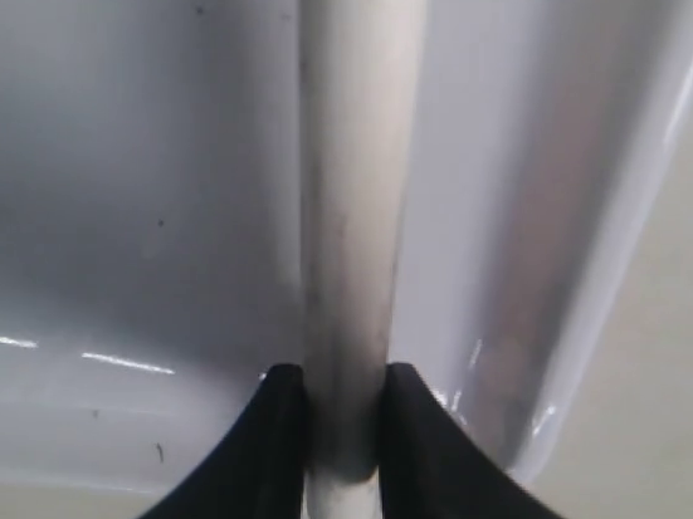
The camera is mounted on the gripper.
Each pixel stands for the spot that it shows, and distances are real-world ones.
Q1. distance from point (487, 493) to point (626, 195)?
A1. approx. 57 millimetres

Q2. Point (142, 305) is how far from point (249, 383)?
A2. approx. 30 millimetres

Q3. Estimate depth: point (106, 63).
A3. approx. 95 millimetres

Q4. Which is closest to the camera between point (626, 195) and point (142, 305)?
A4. point (626, 195)

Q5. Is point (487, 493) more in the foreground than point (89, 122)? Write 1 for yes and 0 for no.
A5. 1

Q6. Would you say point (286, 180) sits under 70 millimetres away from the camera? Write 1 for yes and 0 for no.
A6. 0

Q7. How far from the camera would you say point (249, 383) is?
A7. approx. 139 millimetres

